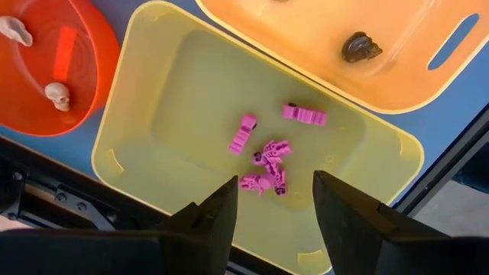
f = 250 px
Find: distance between gripper tips and the cream skull @ column 56, row 91.
A) 20.5 centimetres B) 33.7 centimetres
-> A) 20.5 centimetres
